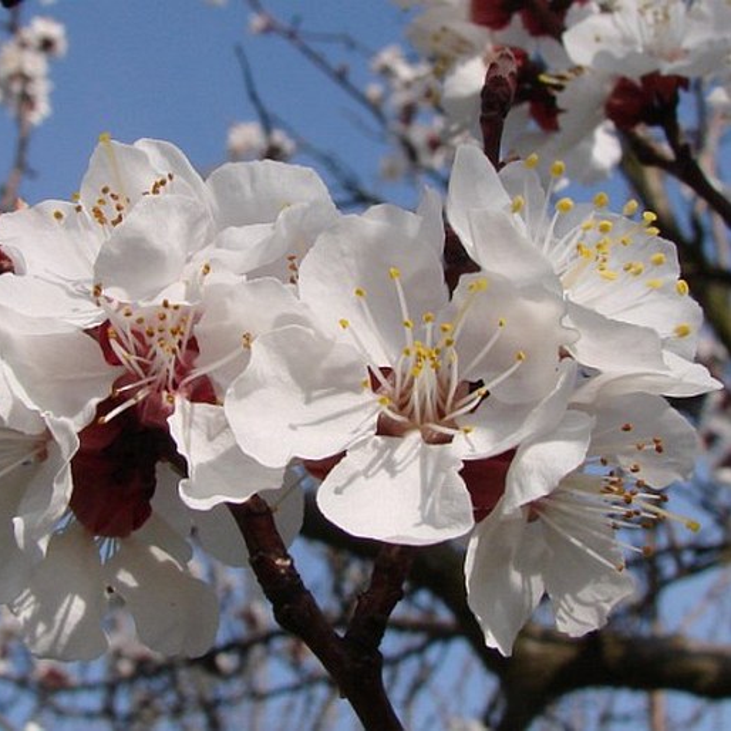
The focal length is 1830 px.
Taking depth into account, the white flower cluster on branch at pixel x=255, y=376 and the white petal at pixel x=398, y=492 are 1.8 cm apart.
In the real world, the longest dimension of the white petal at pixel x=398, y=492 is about 1.4 cm.
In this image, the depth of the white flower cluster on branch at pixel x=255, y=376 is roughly 17.5 cm.
